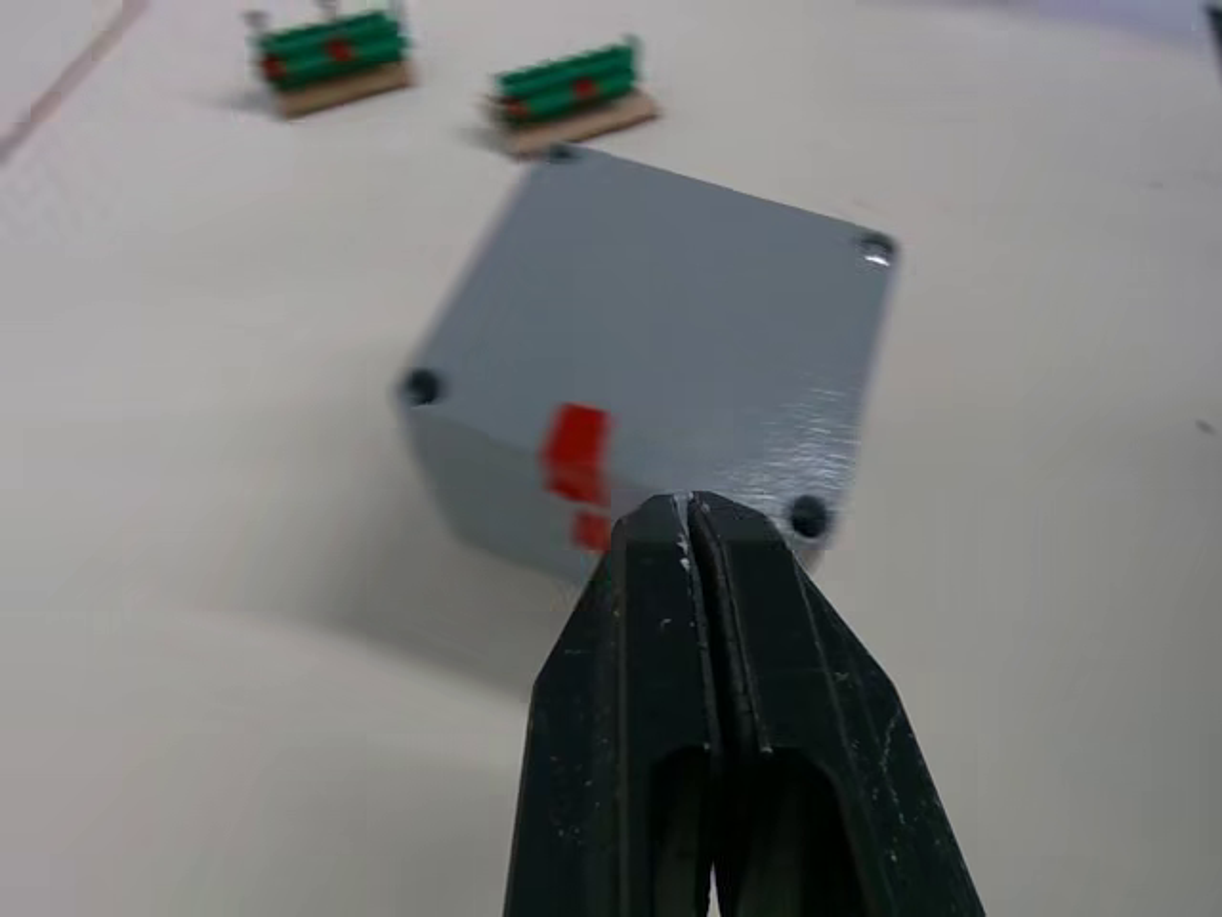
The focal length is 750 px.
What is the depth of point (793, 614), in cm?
6.6
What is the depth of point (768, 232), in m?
0.129
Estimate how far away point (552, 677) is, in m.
0.063
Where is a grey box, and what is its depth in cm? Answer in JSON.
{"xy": [707, 314], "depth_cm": 11.9}
